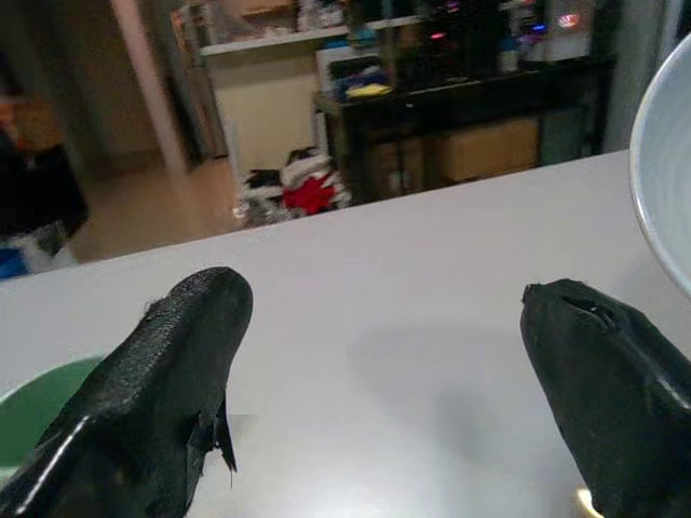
I need the actual distance from the spot at (582,337) to the spot at (347,353), not the on-screen one. In cm, please.
Answer:
28.9
Please give distance of the spot at (181,339) from the spot at (580,337). In cm, please.
Answer:
6.7
Tell me the distance from the camera to the spot at (347,353). In cm, please.
Answer:
35.6
